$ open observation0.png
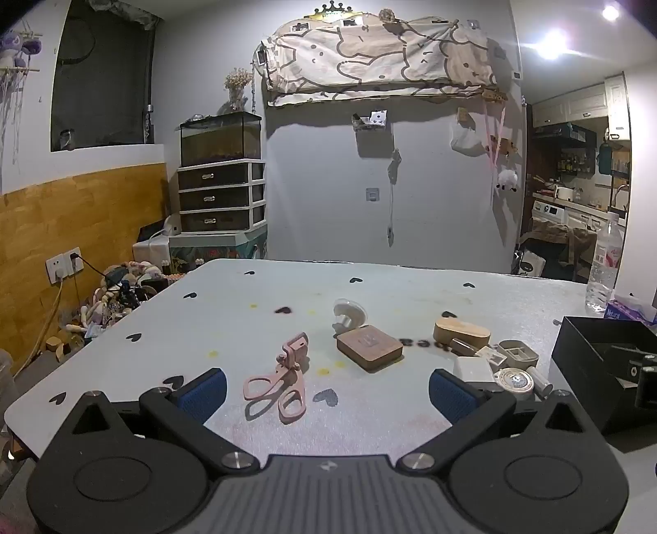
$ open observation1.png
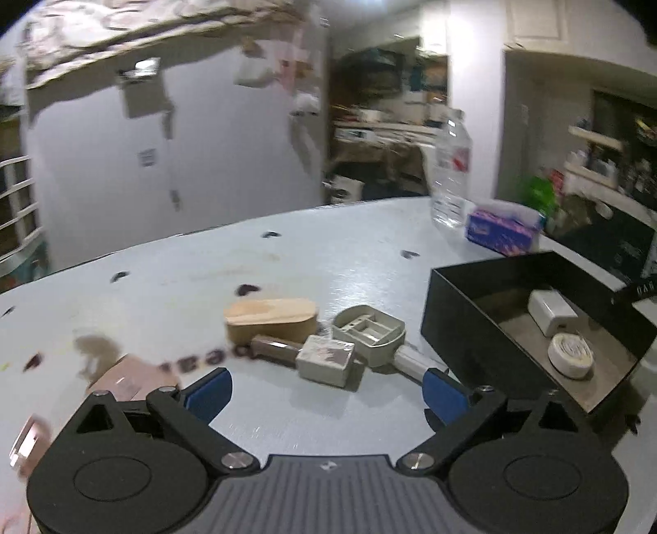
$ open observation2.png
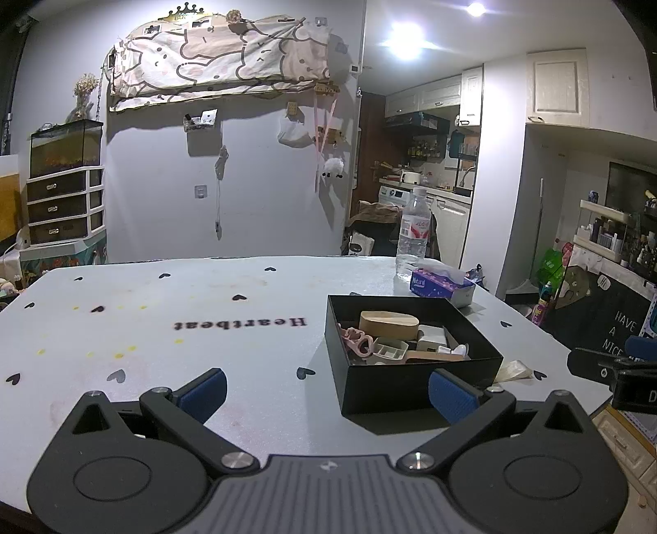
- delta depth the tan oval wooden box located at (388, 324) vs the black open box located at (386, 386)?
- About 11.8 centimeters.
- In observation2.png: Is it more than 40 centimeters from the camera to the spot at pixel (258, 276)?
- Yes.
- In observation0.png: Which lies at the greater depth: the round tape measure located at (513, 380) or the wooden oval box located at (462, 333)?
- The wooden oval box.
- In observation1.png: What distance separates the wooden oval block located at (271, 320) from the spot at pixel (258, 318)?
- About 1.2 centimeters.
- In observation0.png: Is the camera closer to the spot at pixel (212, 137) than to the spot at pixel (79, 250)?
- No.
